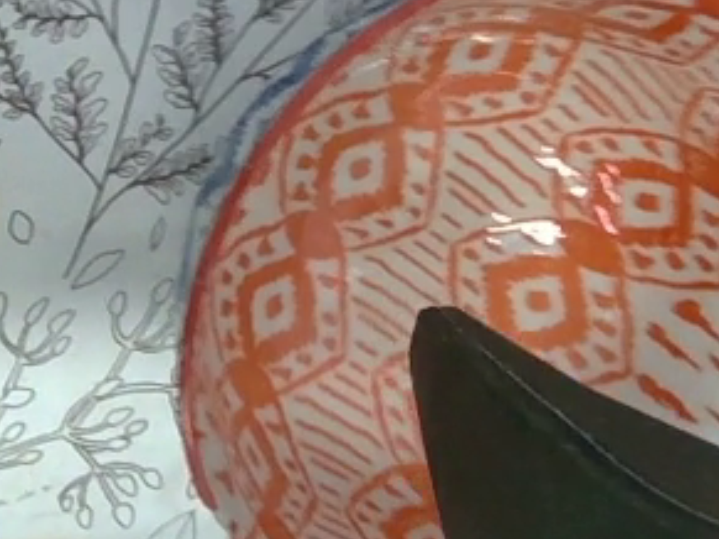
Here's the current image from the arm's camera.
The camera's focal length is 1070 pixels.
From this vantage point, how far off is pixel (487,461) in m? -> 0.125 meters
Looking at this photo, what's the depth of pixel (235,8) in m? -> 0.189 meters
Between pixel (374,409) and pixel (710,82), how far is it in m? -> 0.085 meters
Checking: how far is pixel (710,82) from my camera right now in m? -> 0.185 meters
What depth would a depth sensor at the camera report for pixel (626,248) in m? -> 0.217 meters
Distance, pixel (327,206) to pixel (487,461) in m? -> 0.087 meters
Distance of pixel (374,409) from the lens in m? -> 0.213 meters
